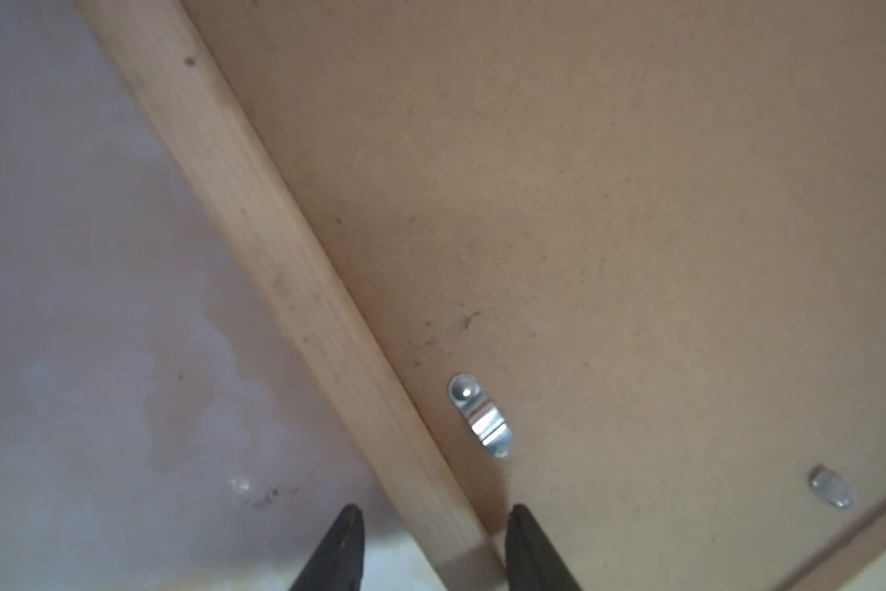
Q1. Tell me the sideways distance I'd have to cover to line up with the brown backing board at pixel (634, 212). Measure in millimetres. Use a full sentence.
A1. Seen from the wrist camera, the brown backing board at pixel (634, 212) is offset from the fingertips by 56 mm to the right.

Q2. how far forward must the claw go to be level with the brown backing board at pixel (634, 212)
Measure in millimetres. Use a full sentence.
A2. In the gripper's forward direction, the gap from the tips to the brown backing board at pixel (634, 212) measures 41 mm.

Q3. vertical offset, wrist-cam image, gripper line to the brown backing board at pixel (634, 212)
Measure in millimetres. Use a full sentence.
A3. In the gripper's frame, the brown backing board at pixel (634, 212) sits relative to its pointing line, up or down, at 65 mm up.

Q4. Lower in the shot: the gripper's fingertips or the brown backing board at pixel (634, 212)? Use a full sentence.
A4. In the shot, the gripper's fingertips appear lower than the brown backing board at pixel (634, 212).

